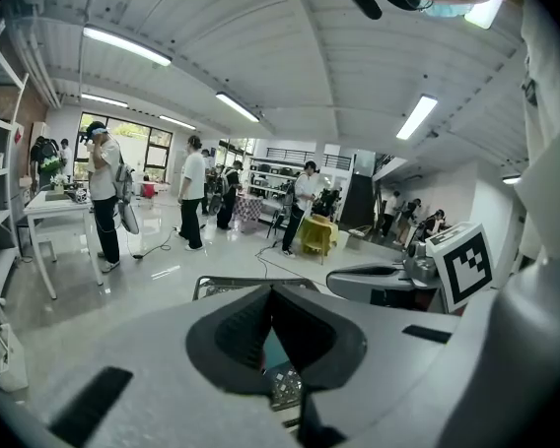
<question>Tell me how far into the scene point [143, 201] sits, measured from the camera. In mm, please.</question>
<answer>Point [143, 201] sits about 3268mm away.</answer>
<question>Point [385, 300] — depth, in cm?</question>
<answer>I'd estimate 13.9cm.</answer>
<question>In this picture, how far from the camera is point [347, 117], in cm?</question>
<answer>243.5cm.</answer>
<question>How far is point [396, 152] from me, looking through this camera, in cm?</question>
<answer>Around 293.0cm.</answer>
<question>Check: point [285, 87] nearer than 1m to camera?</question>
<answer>no</answer>
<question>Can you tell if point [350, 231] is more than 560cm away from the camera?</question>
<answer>no</answer>
